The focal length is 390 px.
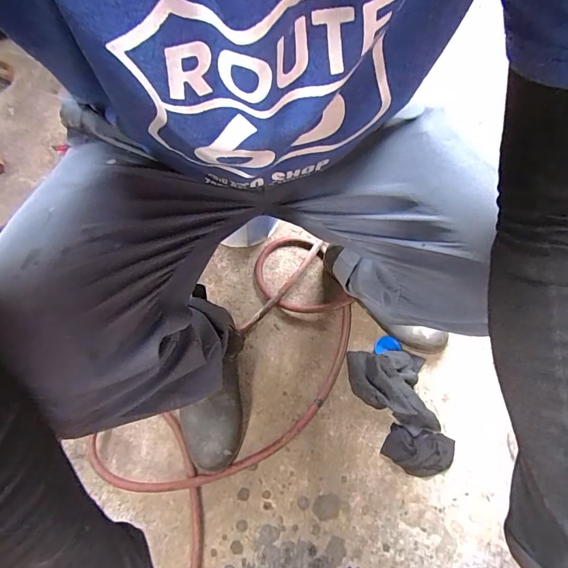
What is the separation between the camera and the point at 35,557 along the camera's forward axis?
0.663ft

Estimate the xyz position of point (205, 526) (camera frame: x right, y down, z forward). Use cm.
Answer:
(-12.0, 36.8, 58.7)

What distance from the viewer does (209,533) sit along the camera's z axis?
58.4 cm

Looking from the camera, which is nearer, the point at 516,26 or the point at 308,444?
the point at 516,26

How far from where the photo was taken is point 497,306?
249mm

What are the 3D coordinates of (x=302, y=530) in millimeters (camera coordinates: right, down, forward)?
(29, 375, 590)

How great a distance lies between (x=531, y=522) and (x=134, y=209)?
0.358 meters

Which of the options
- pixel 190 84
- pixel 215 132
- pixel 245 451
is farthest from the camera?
pixel 245 451

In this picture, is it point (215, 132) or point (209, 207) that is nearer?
point (215, 132)

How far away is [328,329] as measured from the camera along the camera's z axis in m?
0.695

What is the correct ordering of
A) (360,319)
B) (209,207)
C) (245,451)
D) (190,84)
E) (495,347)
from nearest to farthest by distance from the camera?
1. (190,84)
2. (495,347)
3. (209,207)
4. (245,451)
5. (360,319)

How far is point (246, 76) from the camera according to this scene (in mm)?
179

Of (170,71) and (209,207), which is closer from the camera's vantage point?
(170,71)

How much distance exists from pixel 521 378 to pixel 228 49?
242mm

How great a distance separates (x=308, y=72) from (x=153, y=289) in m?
0.198

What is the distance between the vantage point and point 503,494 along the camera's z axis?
1.966ft

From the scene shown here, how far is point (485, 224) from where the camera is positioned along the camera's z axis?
290 millimetres

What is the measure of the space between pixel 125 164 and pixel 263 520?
540 millimetres

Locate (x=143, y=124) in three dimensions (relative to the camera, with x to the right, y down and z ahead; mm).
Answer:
(-84, -94, 229)

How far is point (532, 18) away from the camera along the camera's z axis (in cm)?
18.4

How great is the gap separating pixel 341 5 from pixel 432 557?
694mm

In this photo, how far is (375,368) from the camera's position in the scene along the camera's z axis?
0.635m

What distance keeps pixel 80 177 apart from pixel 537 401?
14.59 inches
